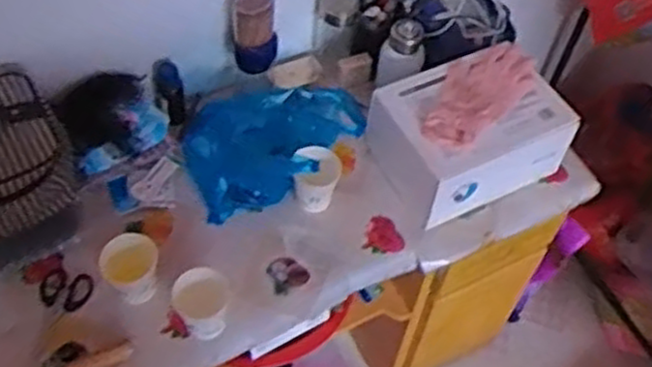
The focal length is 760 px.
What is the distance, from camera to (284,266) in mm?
1069

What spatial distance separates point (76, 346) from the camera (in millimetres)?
982

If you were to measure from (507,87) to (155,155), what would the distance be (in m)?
0.532

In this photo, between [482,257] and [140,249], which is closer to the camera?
[140,249]

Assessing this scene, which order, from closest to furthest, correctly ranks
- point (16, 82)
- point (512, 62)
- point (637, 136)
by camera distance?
point (16, 82)
point (512, 62)
point (637, 136)

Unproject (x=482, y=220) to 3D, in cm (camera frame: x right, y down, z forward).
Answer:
(23.2, 5.4, 113.5)

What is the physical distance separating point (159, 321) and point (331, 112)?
0.388 m

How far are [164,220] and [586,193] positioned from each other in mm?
642

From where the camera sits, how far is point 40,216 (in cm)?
101.2

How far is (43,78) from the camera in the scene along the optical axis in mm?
1041

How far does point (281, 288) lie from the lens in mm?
1055

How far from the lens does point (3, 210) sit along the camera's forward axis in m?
0.958

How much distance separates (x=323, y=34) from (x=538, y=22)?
1.850 feet

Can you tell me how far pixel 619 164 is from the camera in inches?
63.70

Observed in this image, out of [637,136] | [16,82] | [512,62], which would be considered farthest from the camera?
[637,136]

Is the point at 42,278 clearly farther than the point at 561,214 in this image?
No

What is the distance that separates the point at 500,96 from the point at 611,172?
25.24 inches

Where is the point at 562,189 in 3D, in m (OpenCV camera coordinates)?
(0.367, 0.008, 1.182)

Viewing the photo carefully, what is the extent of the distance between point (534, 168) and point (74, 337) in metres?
0.679

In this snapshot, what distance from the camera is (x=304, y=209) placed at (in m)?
1.104

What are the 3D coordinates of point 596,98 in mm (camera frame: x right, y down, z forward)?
(579, -182, 1618)

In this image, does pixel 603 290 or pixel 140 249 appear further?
pixel 603 290

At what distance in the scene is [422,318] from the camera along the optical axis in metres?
1.316
